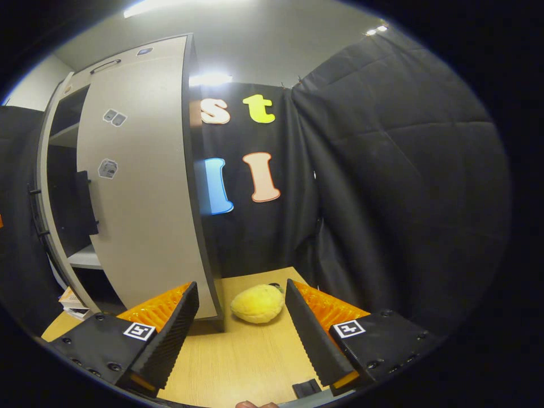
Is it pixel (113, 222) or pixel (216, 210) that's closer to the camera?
Pixel (113, 222).
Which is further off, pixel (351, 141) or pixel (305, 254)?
Pixel (305, 254).
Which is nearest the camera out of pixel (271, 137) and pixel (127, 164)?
Pixel (127, 164).
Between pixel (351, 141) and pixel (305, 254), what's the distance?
About 79.2 cm.
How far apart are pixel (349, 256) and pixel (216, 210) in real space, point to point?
About 74.0 cm.
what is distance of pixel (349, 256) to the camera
About 86.7 cm.
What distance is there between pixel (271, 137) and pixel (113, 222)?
About 96.8 cm.
